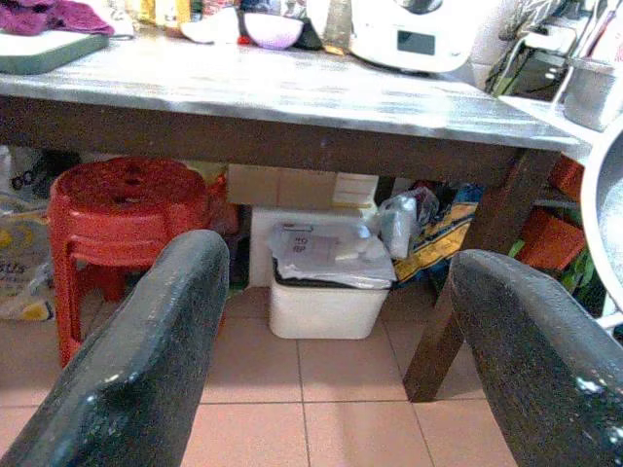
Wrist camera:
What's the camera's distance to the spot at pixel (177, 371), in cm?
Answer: 6.7cm.
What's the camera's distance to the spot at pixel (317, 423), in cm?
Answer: 93.7cm.
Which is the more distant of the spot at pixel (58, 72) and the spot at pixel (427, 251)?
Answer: The spot at pixel (427, 251).
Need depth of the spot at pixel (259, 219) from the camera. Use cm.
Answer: 113.2cm.
